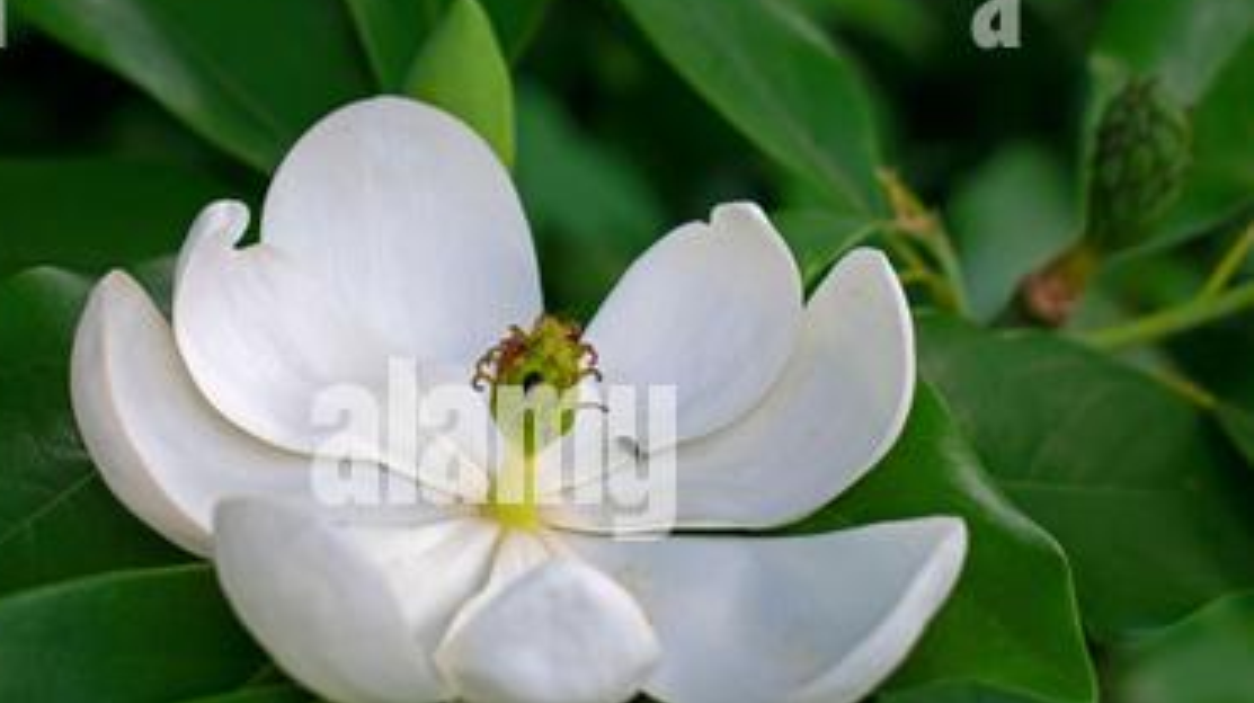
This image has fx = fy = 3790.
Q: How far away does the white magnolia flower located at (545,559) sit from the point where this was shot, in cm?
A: roughly 39.0 centimeters
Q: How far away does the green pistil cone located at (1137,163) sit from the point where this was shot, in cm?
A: roughly 46.7 centimeters
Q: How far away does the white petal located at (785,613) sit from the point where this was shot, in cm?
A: roughly 37.6 centimeters
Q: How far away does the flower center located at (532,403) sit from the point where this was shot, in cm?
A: roughly 39.7 centimeters
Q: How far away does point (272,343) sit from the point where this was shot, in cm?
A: roughly 40.0 centimeters
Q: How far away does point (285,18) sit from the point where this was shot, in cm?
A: roughly 49.2 centimeters
